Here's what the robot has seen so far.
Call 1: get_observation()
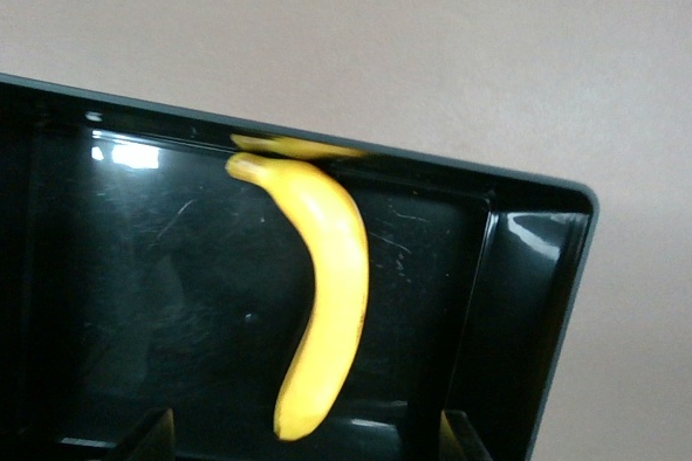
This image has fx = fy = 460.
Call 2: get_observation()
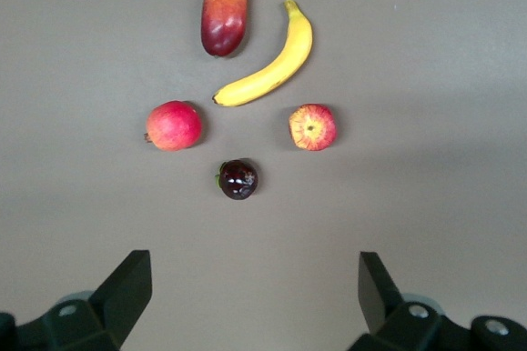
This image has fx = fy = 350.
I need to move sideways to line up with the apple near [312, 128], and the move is 60 millimetres to the right.
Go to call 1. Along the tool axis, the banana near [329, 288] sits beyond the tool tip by 111 millimetres.
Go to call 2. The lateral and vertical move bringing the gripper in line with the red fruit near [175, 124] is 137 millimetres to the left and 50 millimetres up.
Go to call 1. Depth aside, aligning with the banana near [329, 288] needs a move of 7 millimetres to the right and 39 millimetres up.
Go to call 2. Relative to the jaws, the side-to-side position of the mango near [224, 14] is 64 millimetres to the left.
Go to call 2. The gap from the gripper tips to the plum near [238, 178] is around 364 millimetres.
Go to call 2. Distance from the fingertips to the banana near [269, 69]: 386 millimetres.
